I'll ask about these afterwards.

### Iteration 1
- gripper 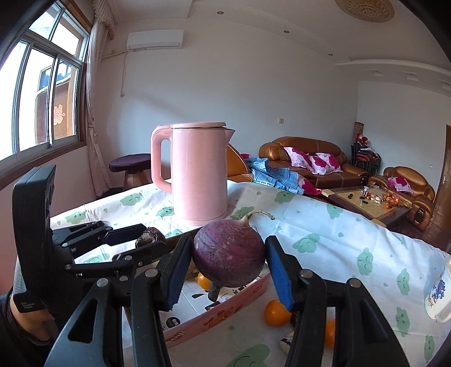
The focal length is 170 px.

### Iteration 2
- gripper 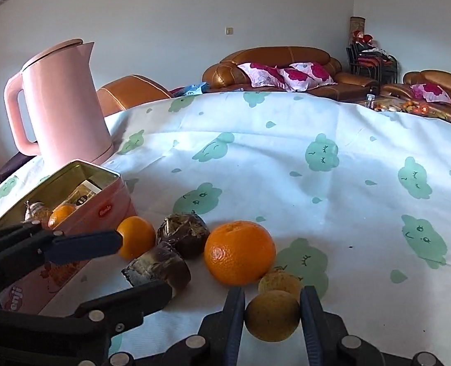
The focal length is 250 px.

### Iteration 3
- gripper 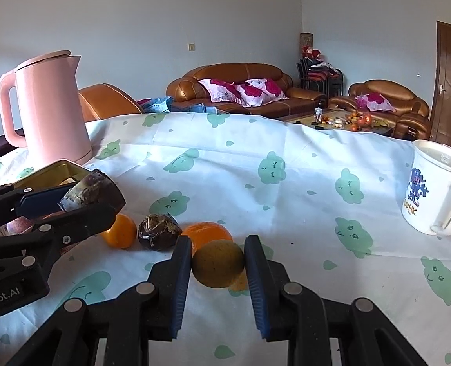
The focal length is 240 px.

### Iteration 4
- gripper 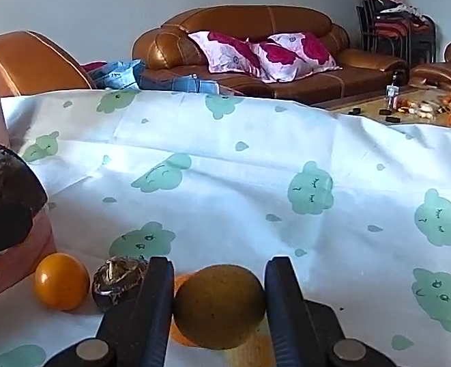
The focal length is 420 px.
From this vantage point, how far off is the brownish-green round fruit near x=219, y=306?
113 millimetres
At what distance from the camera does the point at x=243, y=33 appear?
2920 millimetres
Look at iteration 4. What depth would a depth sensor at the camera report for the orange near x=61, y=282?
231 millimetres
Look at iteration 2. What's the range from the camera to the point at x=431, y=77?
2420 millimetres
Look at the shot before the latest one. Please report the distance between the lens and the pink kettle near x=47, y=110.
327 millimetres
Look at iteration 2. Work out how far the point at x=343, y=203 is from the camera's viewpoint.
219 millimetres
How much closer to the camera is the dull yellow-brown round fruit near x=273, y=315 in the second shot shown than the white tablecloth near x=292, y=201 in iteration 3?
195 millimetres
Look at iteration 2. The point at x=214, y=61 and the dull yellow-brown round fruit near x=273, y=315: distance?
2947 millimetres
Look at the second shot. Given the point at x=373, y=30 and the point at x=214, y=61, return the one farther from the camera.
The point at x=373, y=30
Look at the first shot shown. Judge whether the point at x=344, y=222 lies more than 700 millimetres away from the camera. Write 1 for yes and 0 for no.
0
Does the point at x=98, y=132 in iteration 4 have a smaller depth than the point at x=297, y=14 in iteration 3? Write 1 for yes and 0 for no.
1
